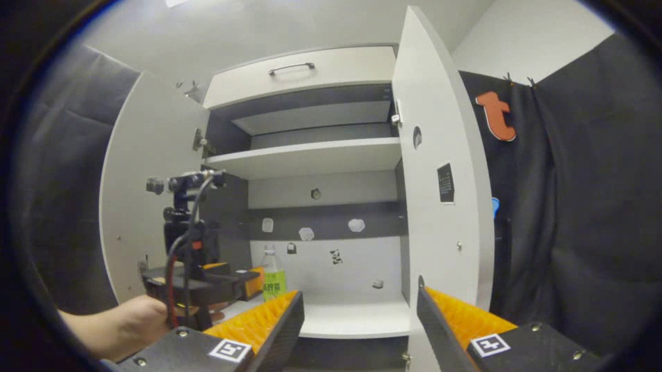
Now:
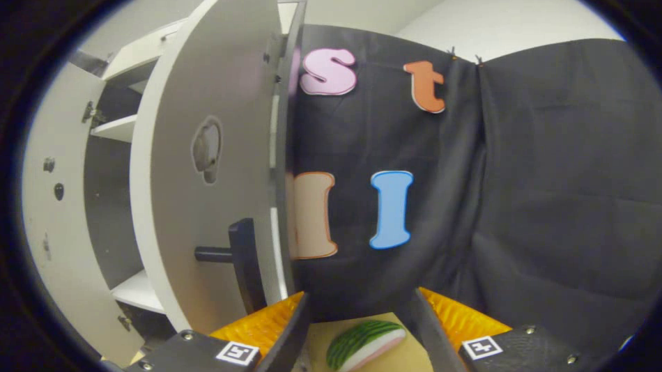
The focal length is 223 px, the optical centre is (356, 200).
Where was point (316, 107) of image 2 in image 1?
hidden
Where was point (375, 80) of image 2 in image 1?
hidden
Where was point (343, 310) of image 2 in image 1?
hidden
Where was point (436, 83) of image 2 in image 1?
[504, 112]
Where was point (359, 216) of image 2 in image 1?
hidden
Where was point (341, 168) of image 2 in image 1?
hidden
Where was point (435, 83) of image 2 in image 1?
[504, 112]
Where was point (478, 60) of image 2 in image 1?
[531, 82]
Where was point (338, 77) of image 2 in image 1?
hidden
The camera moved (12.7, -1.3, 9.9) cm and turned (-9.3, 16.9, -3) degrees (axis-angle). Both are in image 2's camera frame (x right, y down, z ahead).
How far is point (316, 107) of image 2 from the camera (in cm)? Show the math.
In image 1: hidden, so can't triangulate
Depth by eye ≈ 66.0 cm
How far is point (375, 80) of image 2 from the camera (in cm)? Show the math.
In image 1: hidden, so can't triangulate
Depth by eye ≈ 70.5 cm
